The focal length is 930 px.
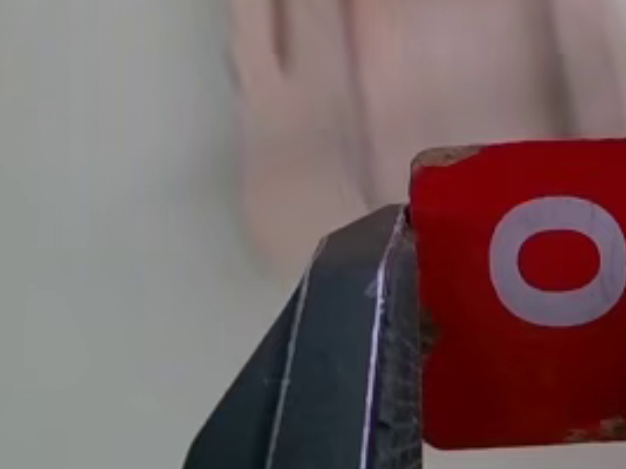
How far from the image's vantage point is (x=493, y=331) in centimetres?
9.7

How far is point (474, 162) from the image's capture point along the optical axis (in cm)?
10.0

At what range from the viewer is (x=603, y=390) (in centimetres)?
9.3

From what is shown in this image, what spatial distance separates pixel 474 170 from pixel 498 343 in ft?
0.062

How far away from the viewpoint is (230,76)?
156mm

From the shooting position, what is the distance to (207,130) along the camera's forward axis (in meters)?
0.154

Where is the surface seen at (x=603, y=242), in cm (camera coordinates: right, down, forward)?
(3.1, 0.1, 9.5)

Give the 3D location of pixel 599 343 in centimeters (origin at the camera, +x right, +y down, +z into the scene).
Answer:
(3.0, 1.1, 9.4)

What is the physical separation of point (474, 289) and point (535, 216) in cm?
1.0

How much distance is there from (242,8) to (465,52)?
0.038 m

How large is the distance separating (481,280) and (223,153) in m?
0.066

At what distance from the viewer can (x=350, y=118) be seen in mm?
149

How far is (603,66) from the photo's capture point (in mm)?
147

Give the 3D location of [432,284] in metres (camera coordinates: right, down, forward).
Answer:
(0.013, 0.005, 0.099)

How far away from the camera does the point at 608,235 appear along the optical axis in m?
0.095

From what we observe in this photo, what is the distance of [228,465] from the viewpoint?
2.61 inches
